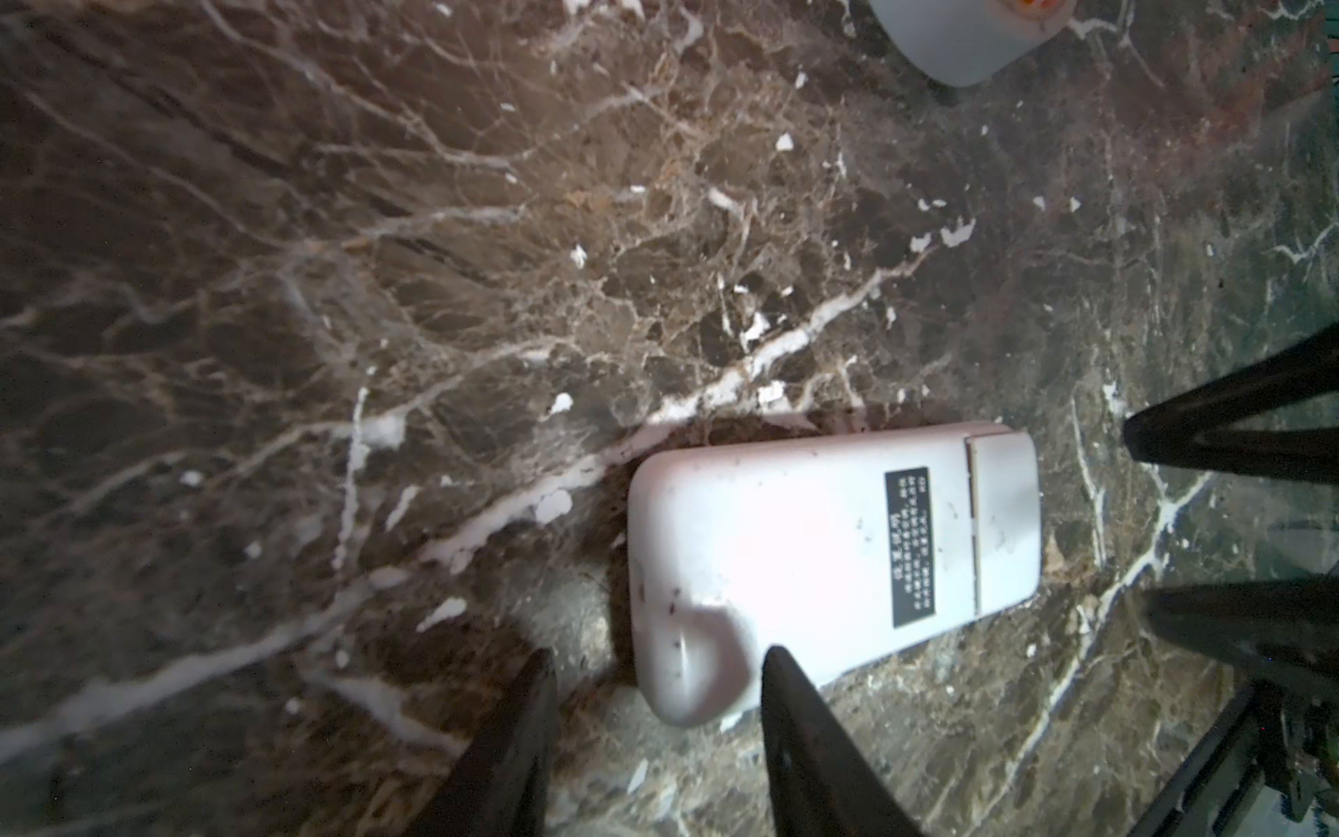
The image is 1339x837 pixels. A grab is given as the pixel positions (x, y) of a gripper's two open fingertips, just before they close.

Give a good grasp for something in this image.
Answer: [[844, 389], [854, 679]]

